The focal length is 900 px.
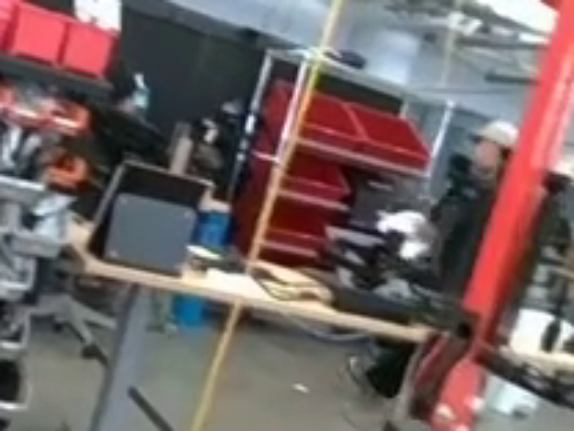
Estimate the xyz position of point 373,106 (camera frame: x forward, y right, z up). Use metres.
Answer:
(5.855, 0.503, 0.666)

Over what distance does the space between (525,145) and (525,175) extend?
14 mm

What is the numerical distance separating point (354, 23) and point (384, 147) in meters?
0.855

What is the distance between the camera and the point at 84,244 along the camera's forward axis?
8.107 feet

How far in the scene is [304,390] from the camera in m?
4.689

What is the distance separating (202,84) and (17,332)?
3.118 metres

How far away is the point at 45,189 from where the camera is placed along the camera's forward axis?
2.344m

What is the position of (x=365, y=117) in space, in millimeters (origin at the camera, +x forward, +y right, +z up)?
(5744, 446, 588)

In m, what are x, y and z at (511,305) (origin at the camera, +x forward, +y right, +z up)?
(0.415, 0.096, -0.041)

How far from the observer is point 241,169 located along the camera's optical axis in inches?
197.82

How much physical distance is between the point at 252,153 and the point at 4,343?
9.445 feet

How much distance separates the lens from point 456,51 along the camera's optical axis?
5.991 metres

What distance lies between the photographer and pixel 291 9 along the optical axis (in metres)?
5.859

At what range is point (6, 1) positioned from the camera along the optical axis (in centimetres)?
225.4

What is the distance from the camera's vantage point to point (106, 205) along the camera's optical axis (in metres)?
2.408

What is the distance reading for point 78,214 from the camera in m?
2.554
